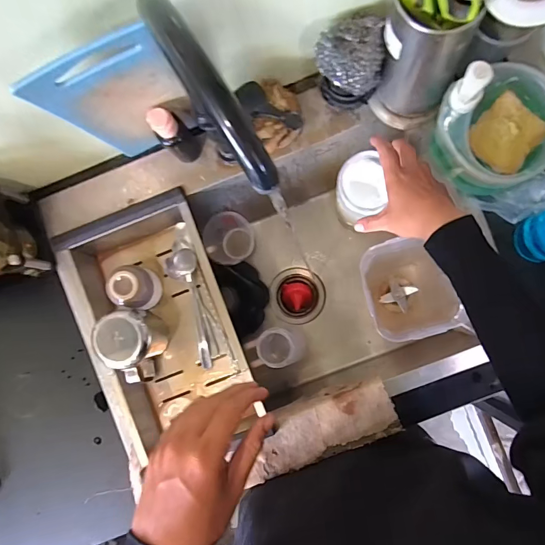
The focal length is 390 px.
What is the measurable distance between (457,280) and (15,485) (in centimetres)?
69.5

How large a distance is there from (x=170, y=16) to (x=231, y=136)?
0.080m

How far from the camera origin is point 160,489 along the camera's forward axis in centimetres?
29.0

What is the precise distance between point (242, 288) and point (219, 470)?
465 millimetres

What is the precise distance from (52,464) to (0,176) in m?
0.416

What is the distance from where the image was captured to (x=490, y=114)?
483 millimetres

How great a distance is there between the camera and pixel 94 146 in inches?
23.25

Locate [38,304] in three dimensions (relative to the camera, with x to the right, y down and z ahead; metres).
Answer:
(-0.364, 0.058, 0.664)

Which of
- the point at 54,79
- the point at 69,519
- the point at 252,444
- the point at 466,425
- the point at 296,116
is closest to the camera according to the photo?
the point at 252,444

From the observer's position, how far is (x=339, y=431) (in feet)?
1.731

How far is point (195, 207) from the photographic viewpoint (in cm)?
65.3

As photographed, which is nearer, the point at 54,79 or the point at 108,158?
the point at 54,79

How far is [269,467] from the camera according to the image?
1.758ft

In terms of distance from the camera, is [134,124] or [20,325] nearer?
[134,124]

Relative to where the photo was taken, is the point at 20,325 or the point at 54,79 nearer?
the point at 54,79

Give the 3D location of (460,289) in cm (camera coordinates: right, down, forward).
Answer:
(20.7, 1.9, 40.5)

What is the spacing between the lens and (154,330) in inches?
25.15

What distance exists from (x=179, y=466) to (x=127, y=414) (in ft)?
1.076

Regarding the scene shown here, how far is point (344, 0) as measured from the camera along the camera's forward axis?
48.8 centimetres

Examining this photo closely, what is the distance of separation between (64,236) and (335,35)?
0.458m

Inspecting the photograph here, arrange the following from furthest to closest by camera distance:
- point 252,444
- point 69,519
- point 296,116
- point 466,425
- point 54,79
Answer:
point 466,425
point 69,519
point 296,116
point 54,79
point 252,444

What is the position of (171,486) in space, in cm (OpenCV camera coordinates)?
(-7.6, 16.4, 28.8)

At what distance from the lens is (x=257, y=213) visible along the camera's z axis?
31.51 inches
